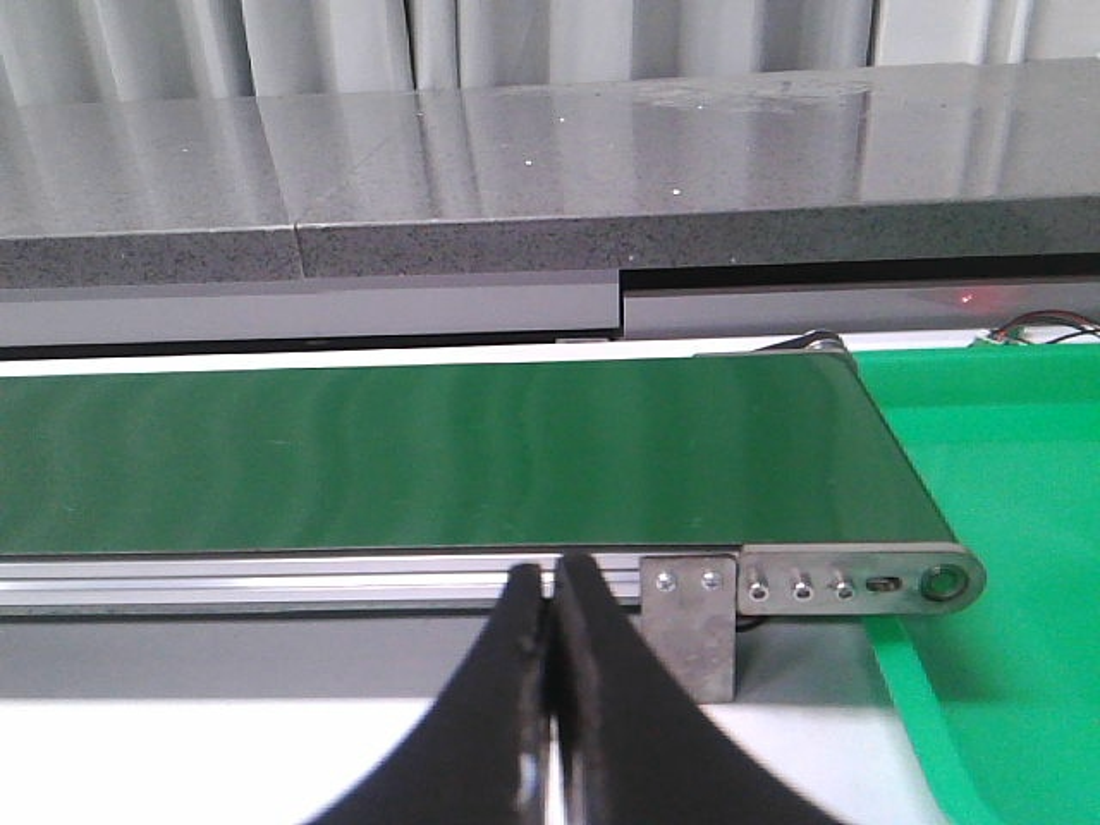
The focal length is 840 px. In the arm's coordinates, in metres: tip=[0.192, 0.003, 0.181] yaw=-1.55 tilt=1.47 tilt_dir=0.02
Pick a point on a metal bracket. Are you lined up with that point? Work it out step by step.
Metal bracket: pixel (691, 619)
Where the gripper would land if lowered straight down: below the picture
Error right in the picture ≈ 0.044 m
Error up in the picture ≈ 0.146 m
Picture right, in the arm's axes = (cos(yaw), sin(yaw)) = (cos(-1.55), sin(-1.55)) = (0.021, -1.000)
Picture up, in the arm's axes = (-sin(yaw), cos(yaw)) = (1.000, 0.021)
Move = error right × picture right + error up × picture up = 0.044 × (0.021, -1.000) + 0.146 × (1.000, 0.021) = (0.147, -0.041) m
Goal = tip + move = (0.192, 0.003) + (0.147, -0.041) = (0.339, -0.038) m
Length of the move = √(0.147² + (-0.041)²) = 0.153 m
Lined up (within 0.02 m)? 0.153 ≥ 0.02, so no
